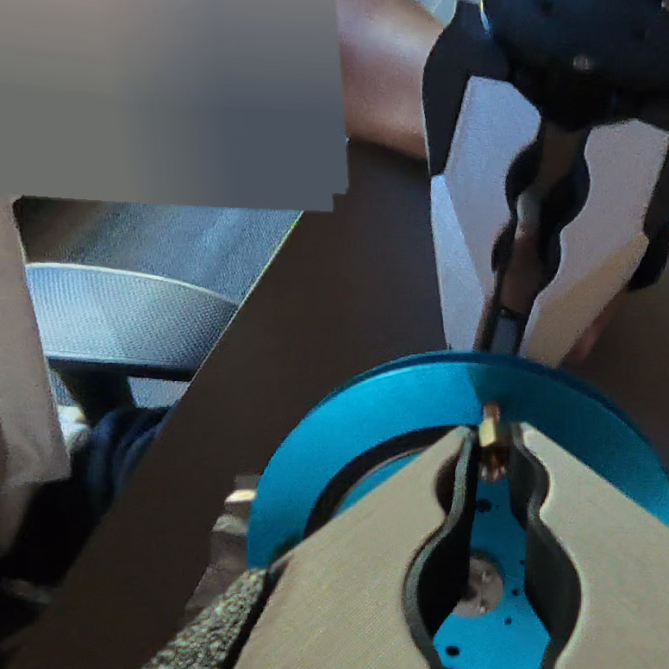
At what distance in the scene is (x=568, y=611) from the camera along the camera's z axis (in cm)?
8.7

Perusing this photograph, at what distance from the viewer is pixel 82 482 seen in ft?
1.628

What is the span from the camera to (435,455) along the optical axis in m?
0.118

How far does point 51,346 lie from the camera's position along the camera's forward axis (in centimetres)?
57.4
